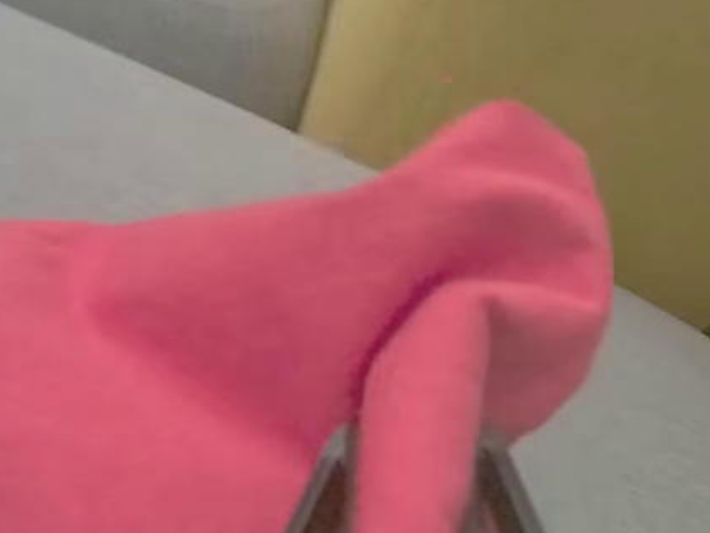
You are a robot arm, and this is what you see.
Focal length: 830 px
Depth reading at pixel column 577, row 476? Measure in inches. Digits only. 11.8
depth of pixel column 467, row 22
Measure in inches. Digits only. 17.5
Which would the camera see as farther away: pixel column 360, row 140 or pixel column 586, row 446? pixel column 360, row 140
camera to pixel column 162, row 171 distance pls
Measure in inches. Digits only. 12.9
distance camera pixel column 191, row 43
Measure in inches. Digits only. 21.1
